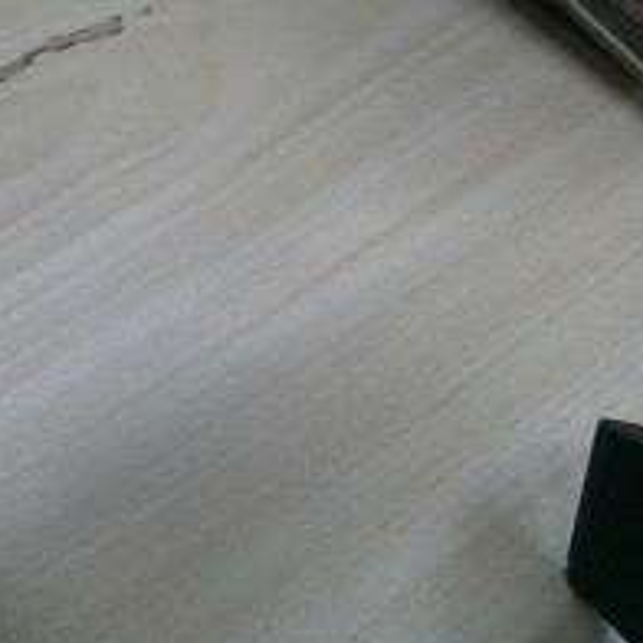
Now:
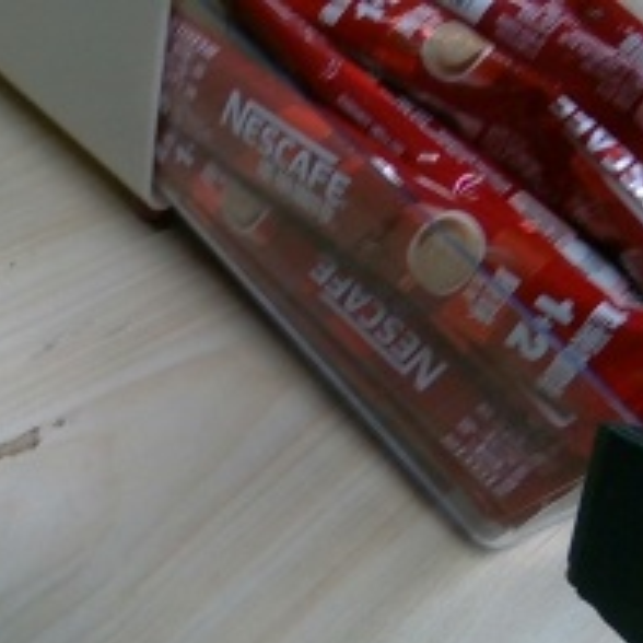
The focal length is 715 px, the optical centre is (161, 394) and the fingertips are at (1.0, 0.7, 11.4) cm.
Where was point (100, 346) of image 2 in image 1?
out of view
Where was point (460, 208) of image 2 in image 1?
out of view
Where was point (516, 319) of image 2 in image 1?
out of view
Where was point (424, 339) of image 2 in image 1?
out of view
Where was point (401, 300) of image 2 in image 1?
out of view
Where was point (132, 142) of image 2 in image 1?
out of view
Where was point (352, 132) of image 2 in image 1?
out of view
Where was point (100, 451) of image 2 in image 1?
[196, 38]
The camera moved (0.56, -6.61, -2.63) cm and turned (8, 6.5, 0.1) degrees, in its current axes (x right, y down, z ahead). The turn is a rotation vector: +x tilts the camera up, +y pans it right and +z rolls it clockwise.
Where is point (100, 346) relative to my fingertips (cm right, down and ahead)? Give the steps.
In image 1: out of view, so can't triangulate
Depth ≈ 19.9 cm
Right of the camera = (x − centre x) × depth / focal length = (100 − 161) × 19.9 / 715 = -1.7 cm
Down from the camera = (y − centre y) × depth / focal length = (346 − 394) × 19.9 / 715 = -1.3 cm
From the fingertips = (right, down, depth) − fingertips = (-1.7, -1.3, 19.9) − (1.0, 0.7, 11.4) = (-2.7, -2.0, 8.5) cm
Would the fingertips close on that exact spot? no
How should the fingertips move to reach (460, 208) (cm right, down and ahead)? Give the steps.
In image 1: out of view, so can't triangulate
Depth ≈ 13.9 cm
Right of the camera = (x − centre x) × depth / focal length = (460 − 161) × 13.9 / 715 = 5.8 cm
Down from the camera = (y − centre y) × depth / focal length = (208 − 394) × 13.9 / 715 = -3.6 cm
From the fingertips = (right, down, depth) − fingertips = (5.8, -3.6, 13.9) − (1.0, 0.7, 11.4) = (4.8, -4.3, 2.5) cm
Would the fingertips close on that exact spot? no
